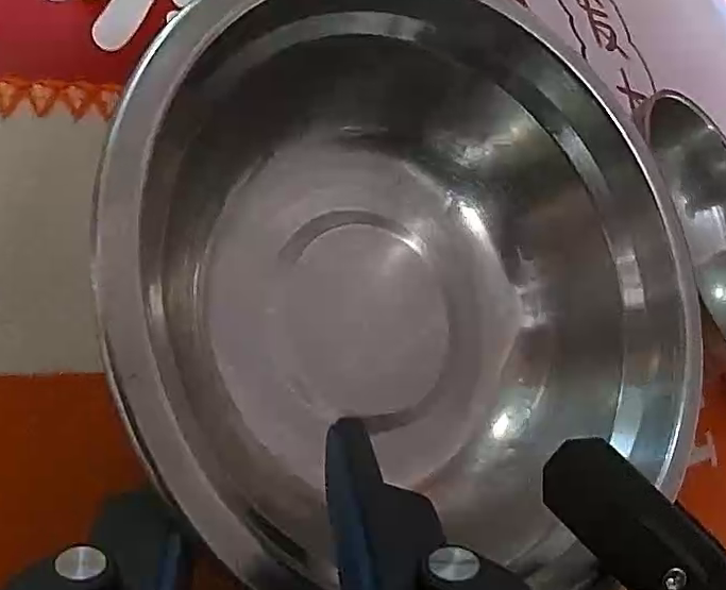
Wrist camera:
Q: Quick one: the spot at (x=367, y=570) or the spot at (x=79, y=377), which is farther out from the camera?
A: the spot at (x=79, y=377)
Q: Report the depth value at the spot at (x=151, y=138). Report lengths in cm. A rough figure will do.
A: 10 cm
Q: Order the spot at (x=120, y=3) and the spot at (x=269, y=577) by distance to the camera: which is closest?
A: the spot at (x=269, y=577)
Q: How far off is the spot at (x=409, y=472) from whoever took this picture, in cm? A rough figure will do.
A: 16 cm
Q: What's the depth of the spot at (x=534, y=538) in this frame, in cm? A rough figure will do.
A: 14 cm
